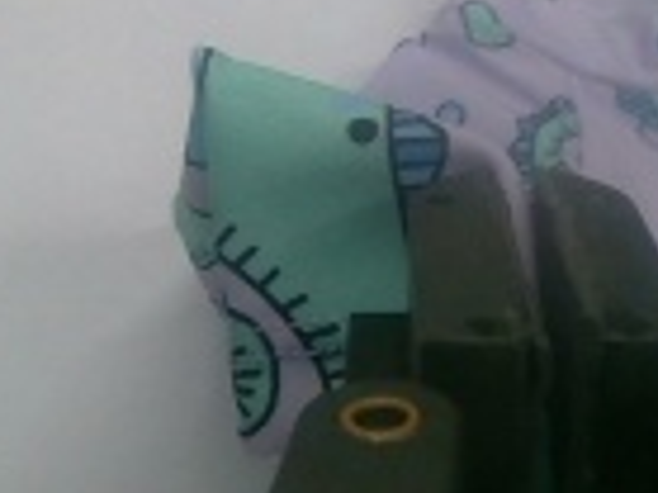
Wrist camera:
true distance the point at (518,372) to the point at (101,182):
6.3 in
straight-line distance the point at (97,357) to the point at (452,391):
5.1 in
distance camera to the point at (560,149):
8.8 in
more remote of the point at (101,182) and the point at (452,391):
the point at (101,182)
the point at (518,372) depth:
3.1 in
